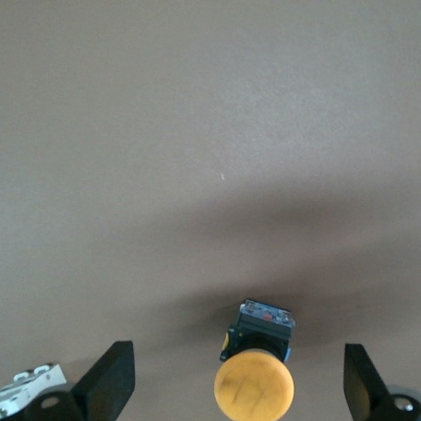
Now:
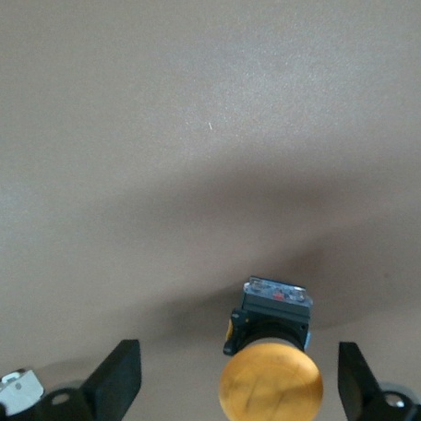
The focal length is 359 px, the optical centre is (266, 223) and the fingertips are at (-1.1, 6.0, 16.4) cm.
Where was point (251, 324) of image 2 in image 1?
[243, 338]
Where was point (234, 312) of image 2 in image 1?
[231, 327]
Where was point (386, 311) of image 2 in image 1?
[356, 333]
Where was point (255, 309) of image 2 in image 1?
[247, 326]
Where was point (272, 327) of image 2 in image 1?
[260, 341]
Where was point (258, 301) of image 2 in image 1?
[251, 320]
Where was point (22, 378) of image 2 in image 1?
[51, 371]
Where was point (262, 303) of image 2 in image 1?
[254, 321]
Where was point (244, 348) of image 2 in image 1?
[236, 355]
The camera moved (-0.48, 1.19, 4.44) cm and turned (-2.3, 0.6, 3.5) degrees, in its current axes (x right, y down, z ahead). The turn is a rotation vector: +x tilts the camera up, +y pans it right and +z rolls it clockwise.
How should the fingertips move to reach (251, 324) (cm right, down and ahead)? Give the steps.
Same point in image 1: (243, 338)
Lens distortion: small
With the camera's turn undone = (243, 338) rotated by (2.3, -0.6, -3.5) degrees = (246, 324)
Disparity in x = 246 - 251 = -5 px, too small to triangulate
Depth: about 16.4 cm
Right of the camera = (x - centre x) * depth / focal length = (251 - 266) * 16.4 / 359 = -0.7 cm
Down from the camera = (y - centre y) * depth / focal length = (324 - 223) * 16.4 / 359 = 4.6 cm
Offset = (right, down, depth) - fingertips = (-0.7, 4.6, 16.4) - (-1.1, 6.0, 16.4) = (0.4, -1.4, 0.0) cm
Between the fingers? maybe
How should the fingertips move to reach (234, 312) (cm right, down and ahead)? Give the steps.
Same point in image 1: (231, 327)
Lens distortion: small
With the camera's turn undone = (231, 327) rotated by (2.3, -0.6, -3.5) degrees = (234, 314)
Disparity in y = 314 - 312 = 2 px, too small to triangulate
Depth: about 16.8 cm
Right of the camera = (x - centre x) * depth / focal length = (234 - 266) * 16.8 / 359 = -1.5 cm
Down from the camera = (y - centre y) * depth / focal length = (312 - 223) * 16.8 / 359 = 4.2 cm
Offset = (right, down, depth) - fingertips = (-1.5, 4.2, 16.8) - (-1.1, 6.0, 16.4) = (-0.4, -1.8, 0.4) cm
Between the fingers? maybe
